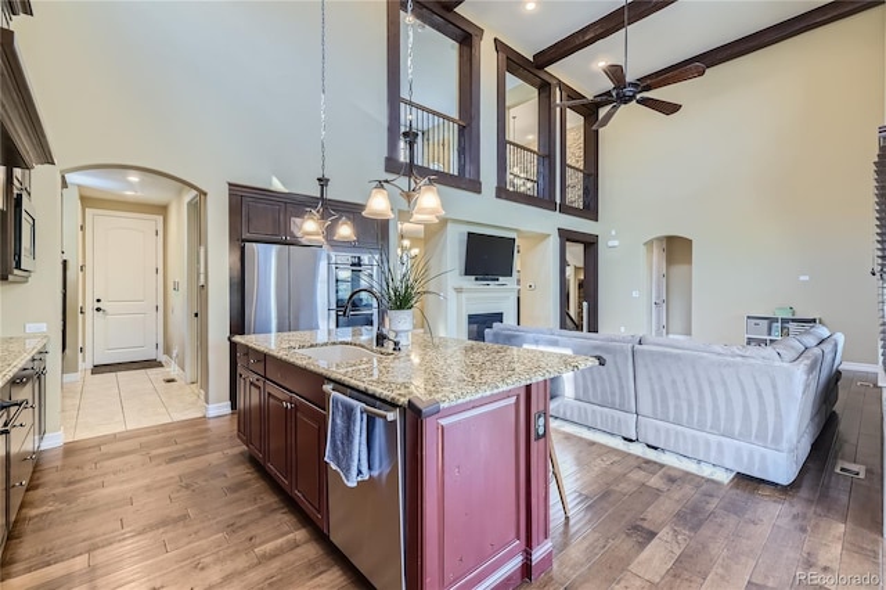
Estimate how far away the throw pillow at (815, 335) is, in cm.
345.5
